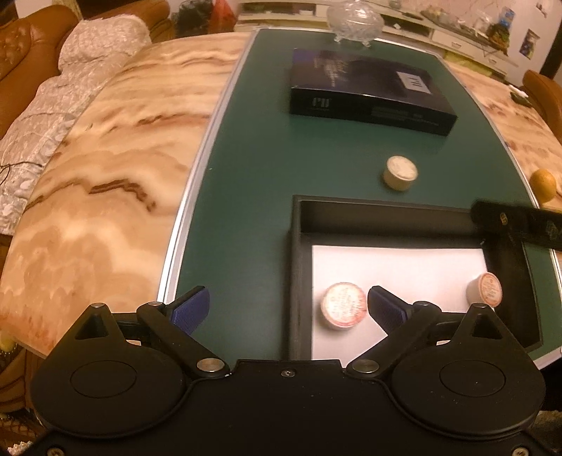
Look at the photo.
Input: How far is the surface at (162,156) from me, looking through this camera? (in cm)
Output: 34.3 centimeters
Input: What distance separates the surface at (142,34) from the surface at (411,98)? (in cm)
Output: 126.7 centimeters
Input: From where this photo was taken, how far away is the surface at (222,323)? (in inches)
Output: 8.8 inches
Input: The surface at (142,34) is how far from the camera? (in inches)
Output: 34.3 inches
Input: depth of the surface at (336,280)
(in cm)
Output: 24.8 centimeters
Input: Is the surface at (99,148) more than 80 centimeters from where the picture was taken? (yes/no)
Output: No
